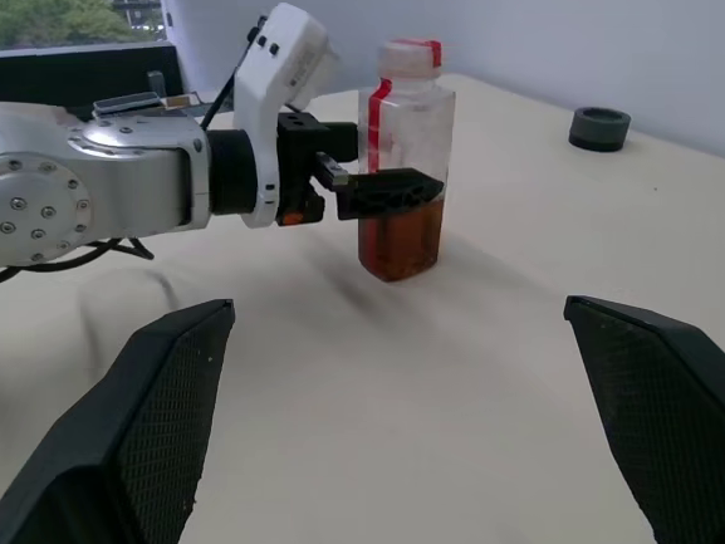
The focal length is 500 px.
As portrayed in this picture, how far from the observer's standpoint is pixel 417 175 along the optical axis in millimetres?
322

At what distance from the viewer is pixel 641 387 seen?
7.9 cm

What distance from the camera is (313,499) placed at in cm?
22.9

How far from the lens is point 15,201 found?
0.719ft

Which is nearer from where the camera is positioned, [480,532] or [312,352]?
[480,532]

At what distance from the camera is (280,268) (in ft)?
1.265

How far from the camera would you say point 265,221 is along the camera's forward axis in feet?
1.008

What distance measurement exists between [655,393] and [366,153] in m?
0.283

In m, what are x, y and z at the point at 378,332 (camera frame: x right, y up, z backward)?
(0.011, -0.040, -0.326)

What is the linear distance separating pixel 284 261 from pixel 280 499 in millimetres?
202

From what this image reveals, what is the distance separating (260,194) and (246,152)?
0.025 metres

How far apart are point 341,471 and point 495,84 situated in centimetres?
76.2

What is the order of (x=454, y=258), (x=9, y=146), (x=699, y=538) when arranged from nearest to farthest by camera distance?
1. (x=699, y=538)
2. (x=9, y=146)
3. (x=454, y=258)

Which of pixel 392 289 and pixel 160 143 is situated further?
pixel 392 289

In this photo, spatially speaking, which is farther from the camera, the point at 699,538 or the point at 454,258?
the point at 454,258

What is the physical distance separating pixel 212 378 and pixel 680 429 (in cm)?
7.4

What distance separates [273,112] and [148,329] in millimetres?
220

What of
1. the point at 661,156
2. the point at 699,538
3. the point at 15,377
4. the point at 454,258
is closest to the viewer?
the point at 699,538

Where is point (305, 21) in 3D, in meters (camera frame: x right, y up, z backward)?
(-0.030, 0.133, -0.261)

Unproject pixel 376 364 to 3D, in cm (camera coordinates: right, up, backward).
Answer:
(0.9, -5.7, -30.3)

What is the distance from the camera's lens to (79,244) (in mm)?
249

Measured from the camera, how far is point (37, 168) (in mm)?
221

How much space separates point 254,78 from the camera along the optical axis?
0.273m
